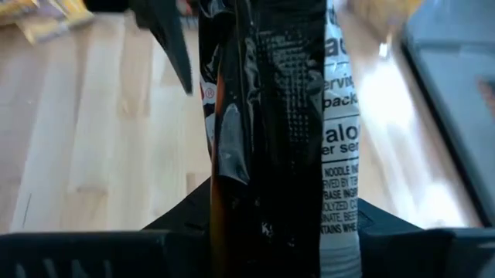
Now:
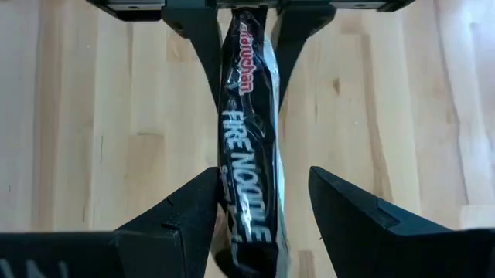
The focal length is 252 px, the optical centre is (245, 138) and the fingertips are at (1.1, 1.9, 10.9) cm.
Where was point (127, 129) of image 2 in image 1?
[63, 186]
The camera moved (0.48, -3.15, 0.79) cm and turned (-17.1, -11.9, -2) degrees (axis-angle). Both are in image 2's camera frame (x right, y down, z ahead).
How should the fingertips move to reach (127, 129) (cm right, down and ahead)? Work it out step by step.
In image 1: (63, 186)
Lens distortion: small
With the camera's turn undone = (63, 186) rotated by (17.1, 11.9, 2) degrees = (134, 104)
Parallax in y = 104 - 129 = -25 px
Pixels from centre = 104 - 138 = -34 px
Depth = (focal length × move down - pixels from centre × move ahead) / parallax = (252 × (-3.15) - (-34) × 0.79) / (-25) = (-793.8 - (-26.86)) / (-25) = -766.94 / (-25) = 30.7 cm
Right of the camera ≈ -14.6 cm
Down from the camera ≈ -1.1 cm
From the fingertips = (right, down, depth) - fingertips = (-14.6, -1.1, 30.7) - (1.1, 1.9, 10.9) = (-15.7, -3.0, 19.8) cm
Is that point where the fingertips would close? no
